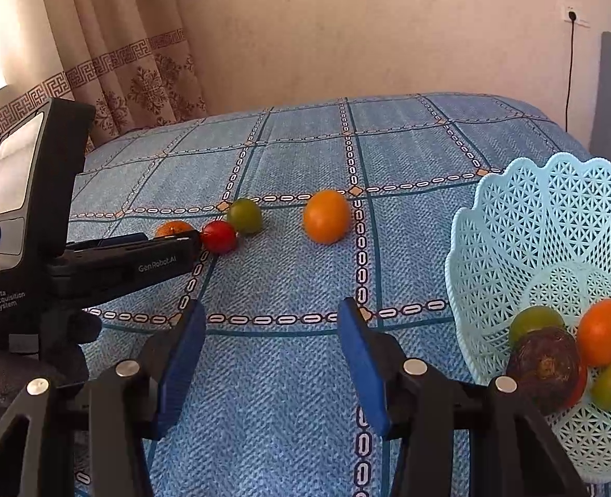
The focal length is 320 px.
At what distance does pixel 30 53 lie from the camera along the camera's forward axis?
13.93 inches

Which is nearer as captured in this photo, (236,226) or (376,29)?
(236,226)

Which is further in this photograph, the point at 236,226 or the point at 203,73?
the point at 203,73

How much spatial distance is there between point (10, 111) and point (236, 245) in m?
0.60

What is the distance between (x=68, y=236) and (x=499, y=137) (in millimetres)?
505

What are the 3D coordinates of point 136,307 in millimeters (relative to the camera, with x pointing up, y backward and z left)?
(-48, -220, 129)

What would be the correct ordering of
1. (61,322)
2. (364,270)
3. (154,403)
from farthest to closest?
(364,270), (61,322), (154,403)

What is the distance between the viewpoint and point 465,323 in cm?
13.6

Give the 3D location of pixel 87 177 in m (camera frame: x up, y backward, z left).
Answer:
(0.106, -0.403, 0.337)

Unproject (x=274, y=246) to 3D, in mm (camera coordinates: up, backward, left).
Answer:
(2, -254, 25)

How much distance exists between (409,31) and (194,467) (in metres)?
1.19

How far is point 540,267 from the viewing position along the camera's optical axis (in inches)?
7.18

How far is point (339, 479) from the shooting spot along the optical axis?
126 millimetres

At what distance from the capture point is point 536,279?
0.586ft

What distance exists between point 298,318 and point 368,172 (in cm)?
16.8

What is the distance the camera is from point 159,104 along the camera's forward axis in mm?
744

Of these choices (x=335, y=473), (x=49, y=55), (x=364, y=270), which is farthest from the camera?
(x=49, y=55)

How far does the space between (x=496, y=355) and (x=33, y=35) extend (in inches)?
31.39

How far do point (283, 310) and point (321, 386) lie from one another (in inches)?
2.37

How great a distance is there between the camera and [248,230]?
255mm

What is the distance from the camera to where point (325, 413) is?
0.505ft

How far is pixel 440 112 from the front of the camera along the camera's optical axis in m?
0.39

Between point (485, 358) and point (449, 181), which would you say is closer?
point (485, 358)
